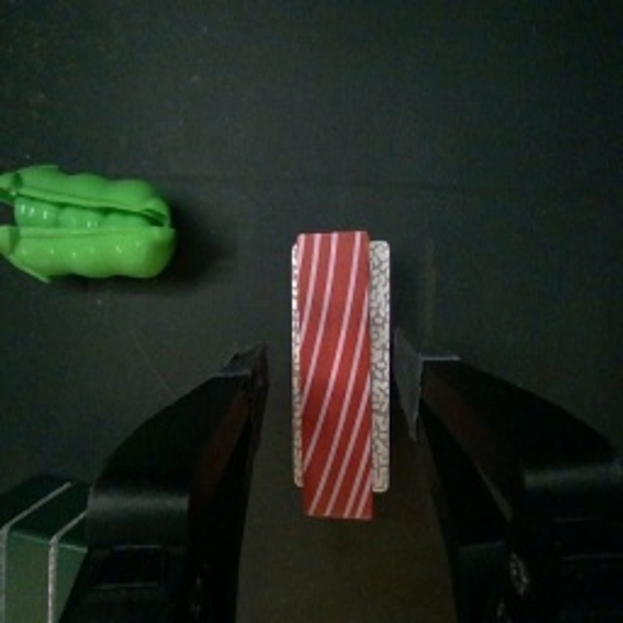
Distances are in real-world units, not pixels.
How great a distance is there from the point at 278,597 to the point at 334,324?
106 mm

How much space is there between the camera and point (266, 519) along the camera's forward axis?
16.8 cm

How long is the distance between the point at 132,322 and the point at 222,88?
0.088 meters

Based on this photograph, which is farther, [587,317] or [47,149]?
[47,149]

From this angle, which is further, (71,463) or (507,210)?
(71,463)

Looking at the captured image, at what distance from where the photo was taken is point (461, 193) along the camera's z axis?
0.490ft

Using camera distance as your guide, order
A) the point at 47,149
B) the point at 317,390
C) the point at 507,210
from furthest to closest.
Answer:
the point at 47,149 > the point at 507,210 > the point at 317,390

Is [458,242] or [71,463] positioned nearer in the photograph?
[458,242]

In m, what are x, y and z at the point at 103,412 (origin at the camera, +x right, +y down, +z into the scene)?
(-0.099, 0.036, 0.179)

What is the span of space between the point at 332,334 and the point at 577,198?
0.104m

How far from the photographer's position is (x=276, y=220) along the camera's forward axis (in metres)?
0.161

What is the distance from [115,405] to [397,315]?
5.21 inches

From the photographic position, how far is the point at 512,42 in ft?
0.474

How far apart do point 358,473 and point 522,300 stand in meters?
0.083

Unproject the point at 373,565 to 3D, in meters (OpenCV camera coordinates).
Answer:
(0.025, 0.081, 0.160)

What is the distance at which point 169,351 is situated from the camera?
17.2cm

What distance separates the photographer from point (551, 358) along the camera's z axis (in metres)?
0.147

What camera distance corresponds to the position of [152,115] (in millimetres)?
169

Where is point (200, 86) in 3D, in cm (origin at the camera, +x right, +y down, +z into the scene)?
(-4.9, -7.2, 16.4)

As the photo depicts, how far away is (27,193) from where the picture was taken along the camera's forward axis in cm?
14.7

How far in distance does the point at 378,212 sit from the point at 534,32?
0.252ft

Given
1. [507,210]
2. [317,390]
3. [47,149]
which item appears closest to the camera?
[317,390]

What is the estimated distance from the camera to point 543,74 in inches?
5.65
